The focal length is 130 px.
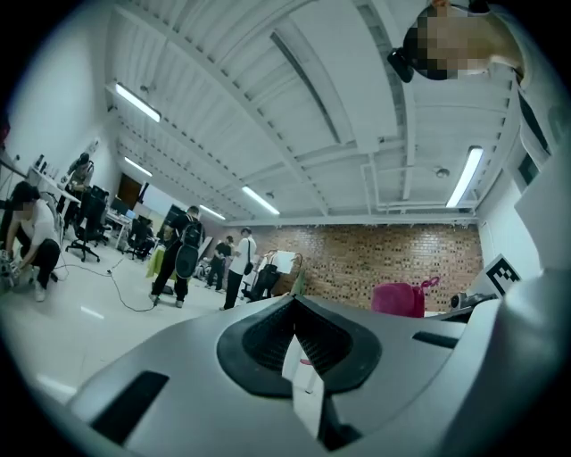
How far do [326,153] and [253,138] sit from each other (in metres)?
1.251

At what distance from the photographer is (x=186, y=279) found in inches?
66.12

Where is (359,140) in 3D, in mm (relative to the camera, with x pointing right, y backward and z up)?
(807, -1307, 1020)

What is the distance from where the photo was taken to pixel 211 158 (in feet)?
8.740

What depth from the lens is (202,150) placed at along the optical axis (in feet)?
8.075

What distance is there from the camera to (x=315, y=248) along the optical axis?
3239 millimetres

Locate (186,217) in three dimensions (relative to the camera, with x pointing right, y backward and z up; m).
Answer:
(-1.626, -1.797, 0.170)

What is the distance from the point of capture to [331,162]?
2120 millimetres

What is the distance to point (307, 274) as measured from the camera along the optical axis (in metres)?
3.055

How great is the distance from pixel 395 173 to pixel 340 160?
979 mm

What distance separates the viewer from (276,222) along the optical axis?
173.61 inches

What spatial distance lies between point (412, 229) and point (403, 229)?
0.186 meters

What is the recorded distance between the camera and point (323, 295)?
8.663 ft

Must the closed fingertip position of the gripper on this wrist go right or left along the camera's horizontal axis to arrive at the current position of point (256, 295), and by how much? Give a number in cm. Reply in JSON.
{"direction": "left", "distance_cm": 65.3}

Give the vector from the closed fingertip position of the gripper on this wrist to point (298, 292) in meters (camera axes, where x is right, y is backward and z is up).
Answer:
(0.152, -2.441, -1.232)

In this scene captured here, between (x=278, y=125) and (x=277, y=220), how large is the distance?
296.9cm

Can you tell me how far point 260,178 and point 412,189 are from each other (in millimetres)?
3143

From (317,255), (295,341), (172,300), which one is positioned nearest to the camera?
(295,341)

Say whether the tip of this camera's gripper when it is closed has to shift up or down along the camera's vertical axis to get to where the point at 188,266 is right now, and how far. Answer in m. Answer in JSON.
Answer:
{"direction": "down", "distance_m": 0.471}

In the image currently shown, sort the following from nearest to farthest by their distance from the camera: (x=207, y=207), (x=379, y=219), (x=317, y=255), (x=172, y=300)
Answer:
(x=172, y=300) → (x=379, y=219) → (x=317, y=255) → (x=207, y=207)

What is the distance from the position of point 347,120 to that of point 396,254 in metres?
2.418

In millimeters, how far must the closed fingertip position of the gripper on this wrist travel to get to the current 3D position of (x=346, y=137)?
1817

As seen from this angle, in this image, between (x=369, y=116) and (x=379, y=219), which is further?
(x=379, y=219)

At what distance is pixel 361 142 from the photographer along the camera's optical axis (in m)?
1.320

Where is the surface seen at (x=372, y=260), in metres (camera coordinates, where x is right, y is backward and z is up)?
(1.630, -2.413, -0.637)

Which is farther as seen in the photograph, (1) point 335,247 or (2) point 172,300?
(1) point 335,247

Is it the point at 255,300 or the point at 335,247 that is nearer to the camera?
the point at 255,300
